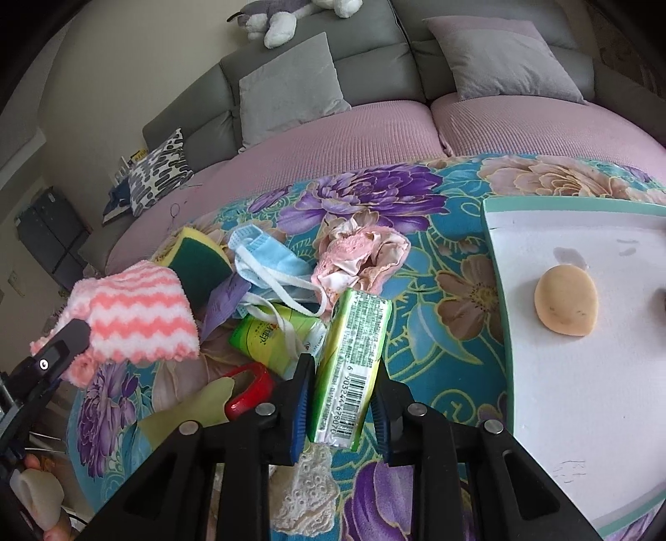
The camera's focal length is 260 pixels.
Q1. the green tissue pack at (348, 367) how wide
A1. 2.2 cm

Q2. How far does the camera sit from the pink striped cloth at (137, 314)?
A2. 10.4 cm

